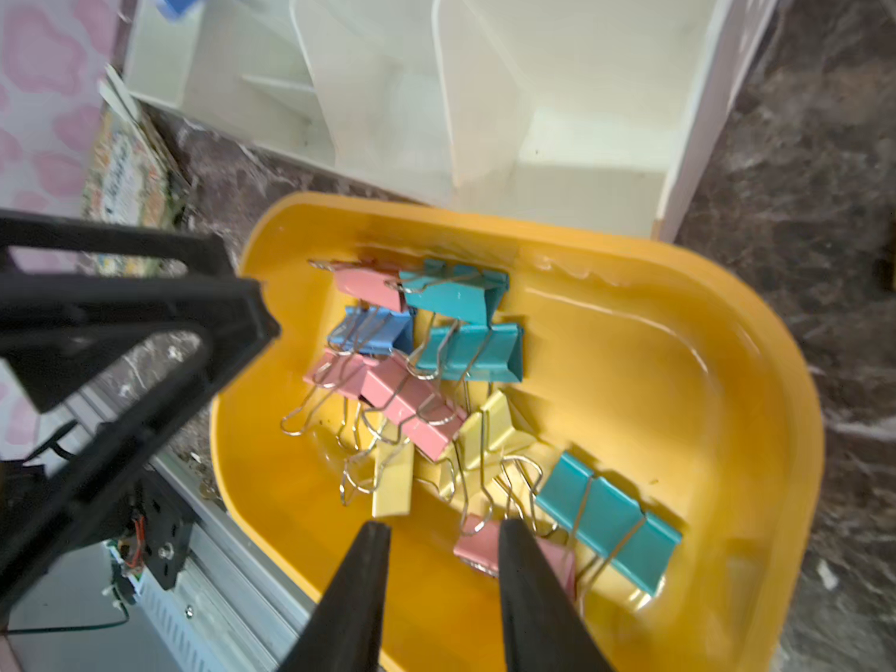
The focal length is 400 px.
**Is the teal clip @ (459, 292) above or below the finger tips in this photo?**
Above

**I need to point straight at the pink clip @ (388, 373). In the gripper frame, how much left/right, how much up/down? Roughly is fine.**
Left by 1 inch and down by 1 inch

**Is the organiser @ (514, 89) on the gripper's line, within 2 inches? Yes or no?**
No

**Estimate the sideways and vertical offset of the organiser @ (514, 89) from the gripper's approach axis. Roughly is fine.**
Right by 1 inch, then up by 4 inches

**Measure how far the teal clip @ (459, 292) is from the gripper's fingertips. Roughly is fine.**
Approximately 5 inches

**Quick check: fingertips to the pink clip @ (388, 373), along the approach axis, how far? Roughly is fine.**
Approximately 4 inches

